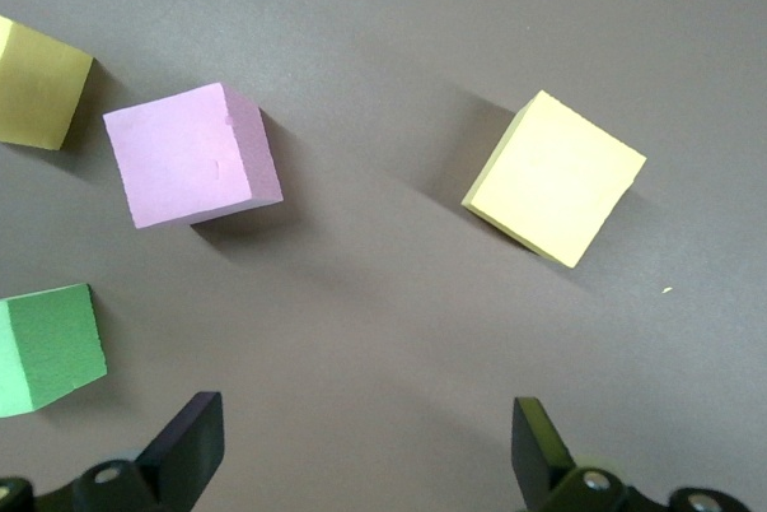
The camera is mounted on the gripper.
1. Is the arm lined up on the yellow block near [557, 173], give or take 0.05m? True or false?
false
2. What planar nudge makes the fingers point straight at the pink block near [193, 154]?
left 0.091m, up 0.095m
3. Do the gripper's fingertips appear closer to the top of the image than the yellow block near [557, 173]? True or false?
false
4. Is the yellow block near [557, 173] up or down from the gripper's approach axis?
up
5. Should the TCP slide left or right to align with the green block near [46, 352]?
left
